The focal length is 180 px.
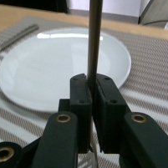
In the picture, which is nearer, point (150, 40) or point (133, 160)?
point (133, 160)

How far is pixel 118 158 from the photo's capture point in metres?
0.183

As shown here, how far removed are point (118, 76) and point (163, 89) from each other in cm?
6.1

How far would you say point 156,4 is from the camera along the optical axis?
1968 mm

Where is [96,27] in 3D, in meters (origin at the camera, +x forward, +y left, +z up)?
(0.079, -0.005, 0.025)

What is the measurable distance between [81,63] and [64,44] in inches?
2.54

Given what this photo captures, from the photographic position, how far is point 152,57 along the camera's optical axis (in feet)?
0.977

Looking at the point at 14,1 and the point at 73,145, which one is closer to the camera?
the point at 73,145

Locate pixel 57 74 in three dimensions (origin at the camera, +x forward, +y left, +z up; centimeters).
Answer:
(27.6, 4.1, 1.5)

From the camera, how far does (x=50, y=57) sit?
0.308 m

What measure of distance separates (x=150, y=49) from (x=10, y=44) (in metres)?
0.264

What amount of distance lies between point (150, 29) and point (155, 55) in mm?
89

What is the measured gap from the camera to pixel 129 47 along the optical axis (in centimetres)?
32.4

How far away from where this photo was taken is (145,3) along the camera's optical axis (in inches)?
67.11

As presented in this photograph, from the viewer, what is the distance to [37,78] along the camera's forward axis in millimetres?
271

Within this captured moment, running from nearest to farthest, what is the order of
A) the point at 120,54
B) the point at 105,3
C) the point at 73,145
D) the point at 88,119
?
the point at 73,145 < the point at 88,119 < the point at 120,54 < the point at 105,3

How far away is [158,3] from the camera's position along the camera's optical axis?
198.7 centimetres
